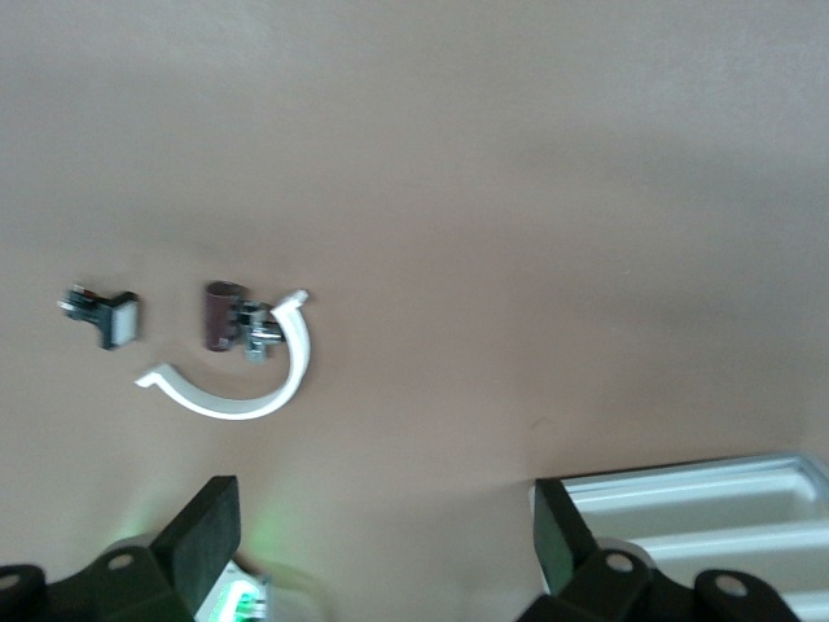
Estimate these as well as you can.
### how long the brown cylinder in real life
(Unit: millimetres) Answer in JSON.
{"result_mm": 64}

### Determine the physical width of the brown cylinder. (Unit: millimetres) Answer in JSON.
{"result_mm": 28}

